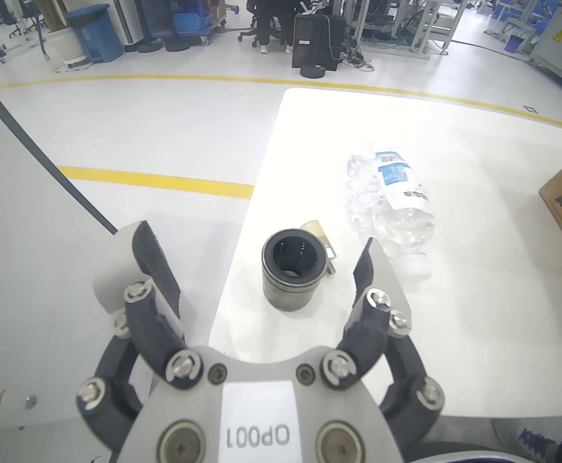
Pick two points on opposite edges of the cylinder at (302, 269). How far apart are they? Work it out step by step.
Real size ≈ 4.7 cm
Edge pixels: (262, 269), (325, 269)
Size in the image = 325 - 262 = 63 px
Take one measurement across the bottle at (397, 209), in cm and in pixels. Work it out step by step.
Real size ≈ 8.1 cm
Edge pixels: (359, 233), (425, 192)
Size in the image = sqrt((425 - 359)^2 + (233 - 192)^2) = 78 px
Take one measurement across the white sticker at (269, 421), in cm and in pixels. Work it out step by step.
Real size ≈ 1.9 cm
Edge pixels: (221, 421), (298, 421)
Size in the image = 298 - 221 = 77 px
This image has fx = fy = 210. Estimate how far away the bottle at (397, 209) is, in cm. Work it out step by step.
Distance from the camera = focal length * real size / size in the image = 210 * 8.1 / 78 = 21.8 cm
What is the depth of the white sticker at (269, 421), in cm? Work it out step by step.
Distance from the camera = focal length * real size / size in the image = 210 * 1.9 / 77 = 5.2 cm
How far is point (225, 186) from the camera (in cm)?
116.8
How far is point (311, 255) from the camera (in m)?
0.173
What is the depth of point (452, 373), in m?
0.171
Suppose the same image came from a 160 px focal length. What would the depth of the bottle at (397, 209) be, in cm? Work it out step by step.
Distance from the camera = focal length * real size / size in the image = 160 * 8.1 / 78 = 16.6 cm
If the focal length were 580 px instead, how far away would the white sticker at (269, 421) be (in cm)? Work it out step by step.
Distance from the camera = focal length * real size / size in the image = 580 * 1.9 / 77 = 14.3 cm
